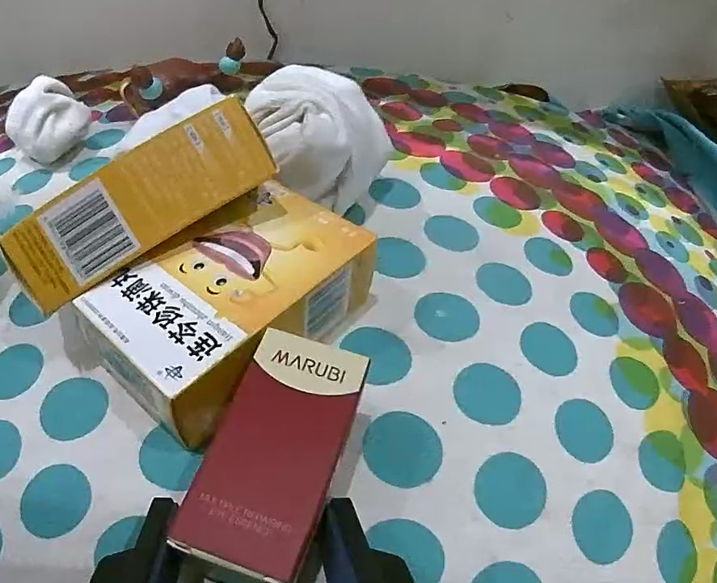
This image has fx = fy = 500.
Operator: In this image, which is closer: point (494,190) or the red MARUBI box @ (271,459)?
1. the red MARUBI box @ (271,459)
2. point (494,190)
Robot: 1.
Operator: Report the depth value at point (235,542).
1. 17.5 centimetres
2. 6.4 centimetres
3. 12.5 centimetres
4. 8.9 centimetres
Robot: 4.
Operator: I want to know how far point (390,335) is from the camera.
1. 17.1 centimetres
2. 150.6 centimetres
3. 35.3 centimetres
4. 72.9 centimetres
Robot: 1.
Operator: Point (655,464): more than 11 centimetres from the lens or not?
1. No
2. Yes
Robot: 2.
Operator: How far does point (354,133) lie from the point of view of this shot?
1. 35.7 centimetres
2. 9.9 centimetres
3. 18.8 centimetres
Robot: 3.
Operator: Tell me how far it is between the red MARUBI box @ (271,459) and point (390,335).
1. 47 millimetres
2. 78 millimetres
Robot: 2.
